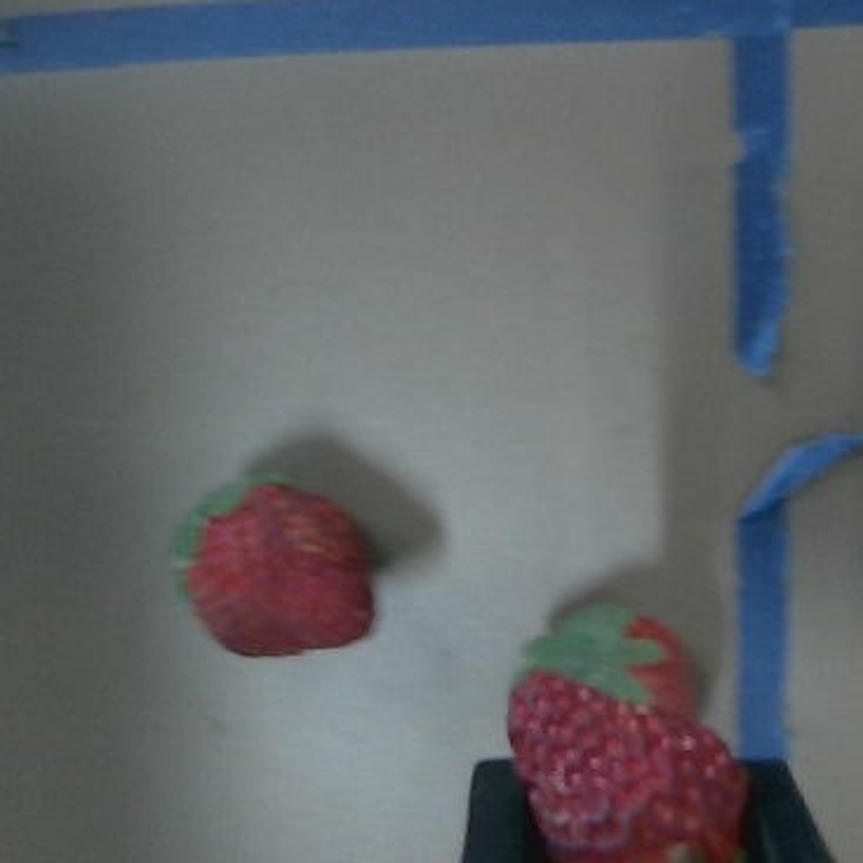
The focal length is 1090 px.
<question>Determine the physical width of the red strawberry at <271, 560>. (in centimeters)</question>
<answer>3.1 centimeters, roughly.</answer>
